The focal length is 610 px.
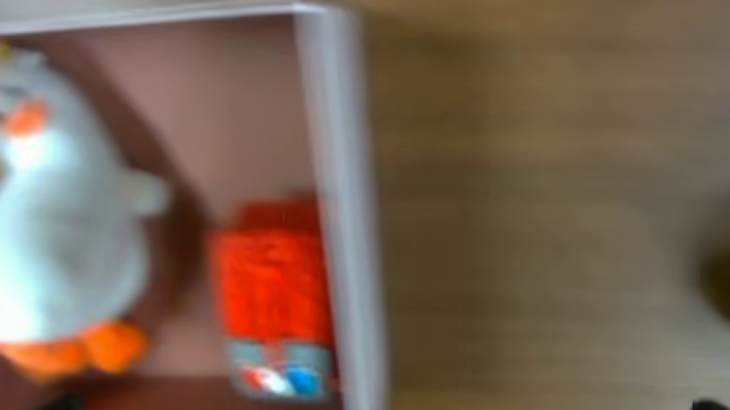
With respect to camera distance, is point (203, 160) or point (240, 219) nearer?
point (240, 219)

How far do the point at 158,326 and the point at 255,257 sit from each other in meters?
0.126

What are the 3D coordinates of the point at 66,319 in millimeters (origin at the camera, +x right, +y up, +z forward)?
(-126, -48, 264)

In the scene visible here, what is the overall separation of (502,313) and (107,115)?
0.734 ft

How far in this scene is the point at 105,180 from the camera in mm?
280

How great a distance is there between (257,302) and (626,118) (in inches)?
7.35

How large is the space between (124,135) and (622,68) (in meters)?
0.243

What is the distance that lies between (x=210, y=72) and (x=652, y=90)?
0.208 m

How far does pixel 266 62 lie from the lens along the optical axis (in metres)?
0.289

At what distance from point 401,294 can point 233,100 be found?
0.130 m

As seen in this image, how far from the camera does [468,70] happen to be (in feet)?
0.922

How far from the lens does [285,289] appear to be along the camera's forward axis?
9.66 inches

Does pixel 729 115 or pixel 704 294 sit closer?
pixel 729 115

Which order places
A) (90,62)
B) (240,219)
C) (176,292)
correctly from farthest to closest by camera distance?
(176,292) > (90,62) > (240,219)

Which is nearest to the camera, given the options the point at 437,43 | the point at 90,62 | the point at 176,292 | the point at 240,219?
the point at 240,219

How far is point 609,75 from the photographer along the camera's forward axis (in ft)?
0.899

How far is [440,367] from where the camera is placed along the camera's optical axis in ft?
1.077

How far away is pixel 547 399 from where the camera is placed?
1.072ft

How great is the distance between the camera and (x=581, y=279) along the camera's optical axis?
30.4 cm

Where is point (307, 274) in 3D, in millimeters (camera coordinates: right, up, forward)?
(-22, -27, 242)

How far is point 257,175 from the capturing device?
0.306 metres

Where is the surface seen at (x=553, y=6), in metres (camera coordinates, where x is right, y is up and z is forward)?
(0.085, 0.089, 0.268)
